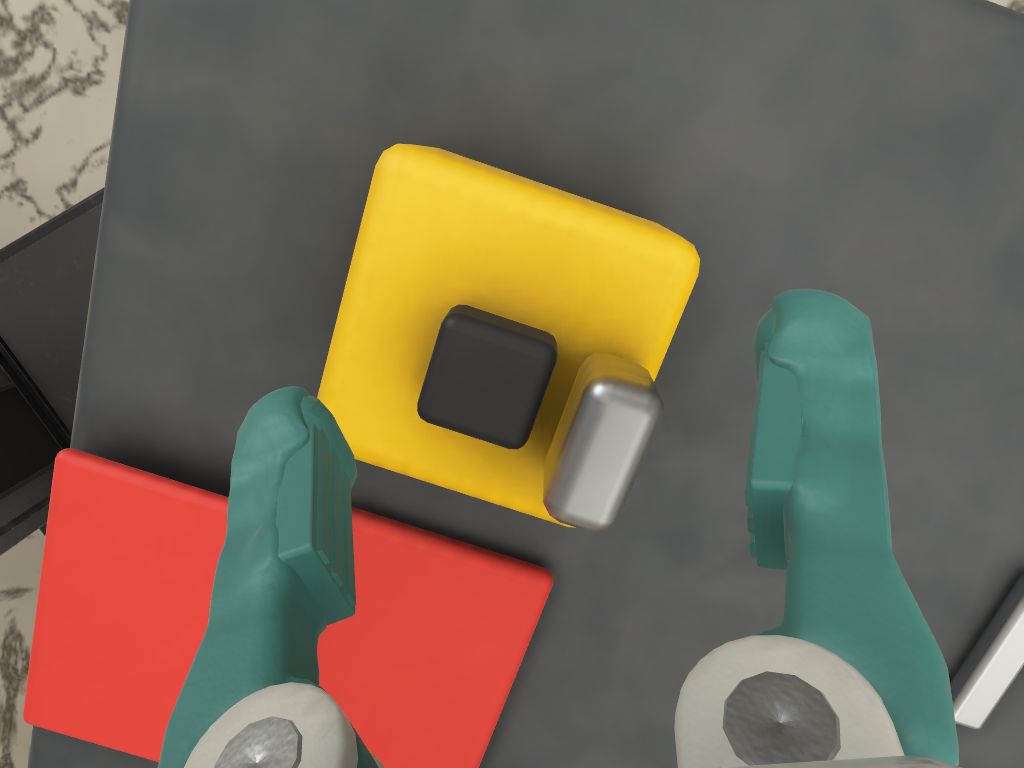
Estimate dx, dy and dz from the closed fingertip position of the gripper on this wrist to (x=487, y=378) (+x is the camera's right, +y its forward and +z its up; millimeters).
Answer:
(-11, 46, 2)

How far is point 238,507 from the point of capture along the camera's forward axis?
10.6 centimetres

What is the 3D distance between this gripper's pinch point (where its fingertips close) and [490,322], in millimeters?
50

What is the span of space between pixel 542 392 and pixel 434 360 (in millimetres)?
28

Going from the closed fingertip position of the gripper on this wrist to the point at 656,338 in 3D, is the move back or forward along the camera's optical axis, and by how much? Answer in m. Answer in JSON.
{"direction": "forward", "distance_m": 0.060}

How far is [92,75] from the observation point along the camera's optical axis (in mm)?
1004

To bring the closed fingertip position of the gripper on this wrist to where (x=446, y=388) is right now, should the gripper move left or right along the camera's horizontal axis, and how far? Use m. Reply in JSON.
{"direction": "left", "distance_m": 0.021}

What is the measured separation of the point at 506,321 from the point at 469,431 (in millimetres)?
29

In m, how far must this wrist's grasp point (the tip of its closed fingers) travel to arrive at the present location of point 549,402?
0.067

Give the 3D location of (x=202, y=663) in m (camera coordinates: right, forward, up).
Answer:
(-0.037, 0.083, -0.034)

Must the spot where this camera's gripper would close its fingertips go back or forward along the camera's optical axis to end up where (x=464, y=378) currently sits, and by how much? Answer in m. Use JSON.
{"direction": "forward", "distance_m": 0.047}

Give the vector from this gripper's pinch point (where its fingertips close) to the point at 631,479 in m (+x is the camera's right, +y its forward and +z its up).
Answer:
(0.024, 0.041, -0.022)

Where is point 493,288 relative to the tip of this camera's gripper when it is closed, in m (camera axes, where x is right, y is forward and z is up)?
(-0.010, 0.058, 0.026)

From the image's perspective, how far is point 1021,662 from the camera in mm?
264

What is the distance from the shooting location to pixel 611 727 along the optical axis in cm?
29.6

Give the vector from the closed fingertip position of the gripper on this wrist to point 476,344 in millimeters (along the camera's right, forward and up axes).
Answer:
(-13, 44, 11)

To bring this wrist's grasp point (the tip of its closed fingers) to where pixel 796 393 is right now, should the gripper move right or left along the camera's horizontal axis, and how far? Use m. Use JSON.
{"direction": "right", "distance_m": 0.034}

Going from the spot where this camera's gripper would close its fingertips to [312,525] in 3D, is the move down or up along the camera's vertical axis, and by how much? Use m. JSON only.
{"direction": "down", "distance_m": 0.019}

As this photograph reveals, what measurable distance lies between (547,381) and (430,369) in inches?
1.15

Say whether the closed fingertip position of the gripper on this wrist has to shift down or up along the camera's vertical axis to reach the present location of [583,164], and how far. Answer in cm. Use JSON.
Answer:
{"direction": "up", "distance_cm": 7.3}
